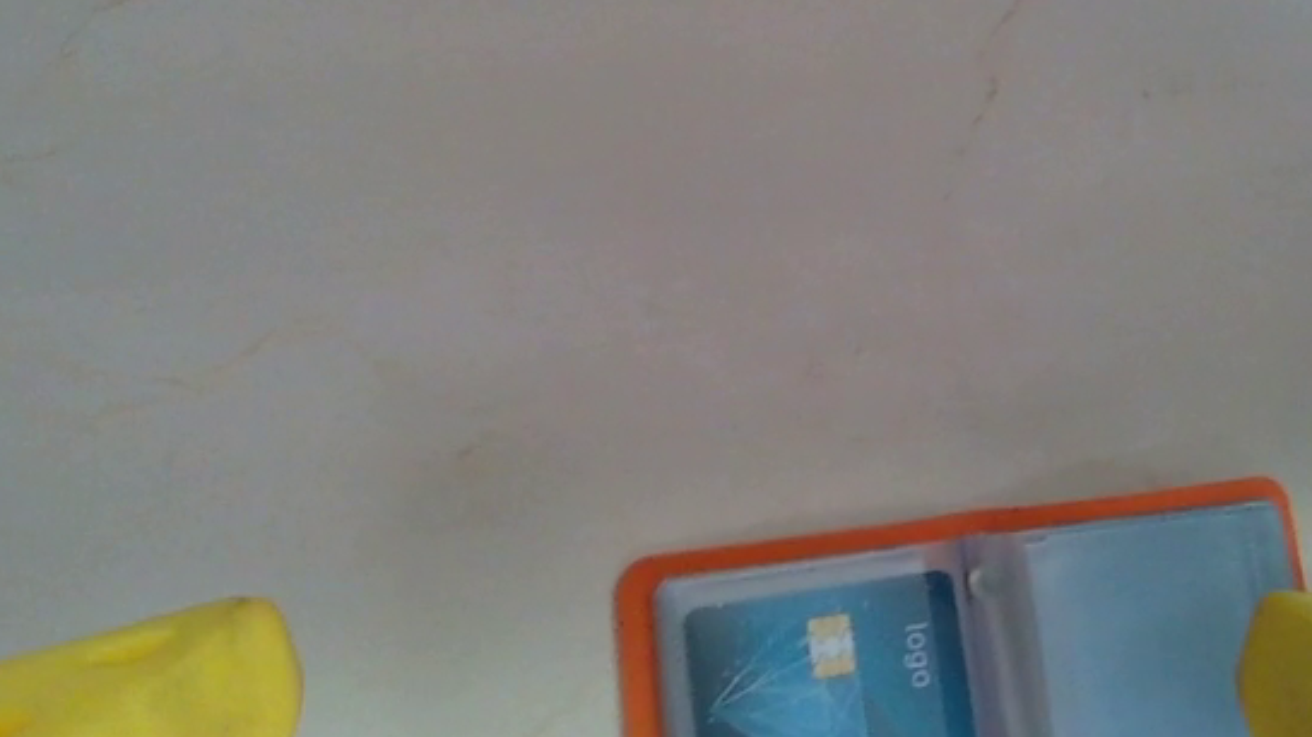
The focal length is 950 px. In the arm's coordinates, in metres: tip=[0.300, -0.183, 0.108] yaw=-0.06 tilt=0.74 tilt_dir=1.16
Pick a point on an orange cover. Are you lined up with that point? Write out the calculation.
Orange cover: pixel (648, 572)
Where the gripper would land if lowered vertically: (623, 591)
Offset right in the picture ≈ 0.005 m
Offset up in the picture ≈ 0.003 m
Picture right, in the arm's axes = (cos(yaw), sin(yaw)) = (cos(-0.06), sin(-0.06)) = (0.998, -0.060)
Picture up, in the arm's axes = (-sin(yaw), cos(yaw)) = (0.060, 0.998)
Move = offset right × picture right + offset up × picture up = 0.005 × (0.998, -0.060) + 0.003 × (0.060, 0.998) = (0.005, 0.003) m
New position = tip + move = (0.300, -0.183) + (0.005, 0.003) = (0.305, -0.180) m
Distance to move = √(0.005² + 0.003²) = 0.006 m
Lined up (within 0.02 m)? 0.006 < 0.02, so yes
